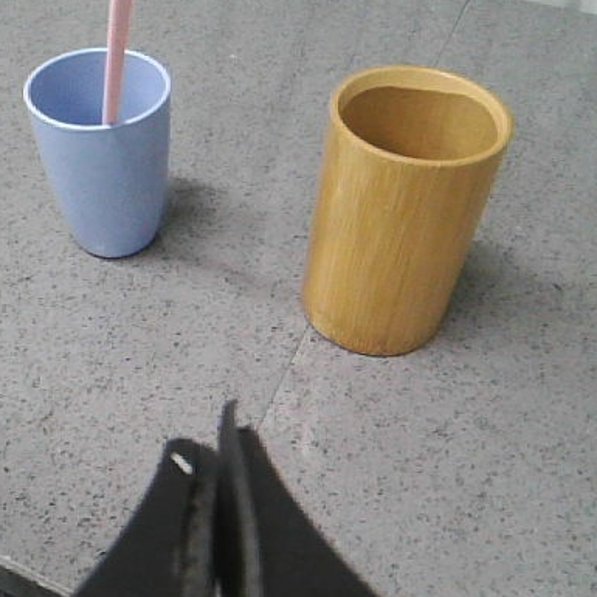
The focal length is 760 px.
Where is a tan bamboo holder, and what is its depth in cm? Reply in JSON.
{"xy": [416, 135], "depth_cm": 39.7}
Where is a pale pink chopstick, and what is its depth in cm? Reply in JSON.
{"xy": [120, 6], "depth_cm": 30.0}
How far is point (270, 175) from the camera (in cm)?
52.6
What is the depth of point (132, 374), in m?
0.410
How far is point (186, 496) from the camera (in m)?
0.093
